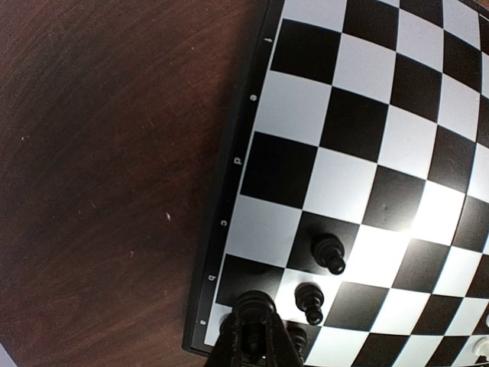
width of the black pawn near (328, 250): 1.5cm
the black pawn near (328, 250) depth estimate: 11.7cm
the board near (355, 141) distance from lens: 11.7cm
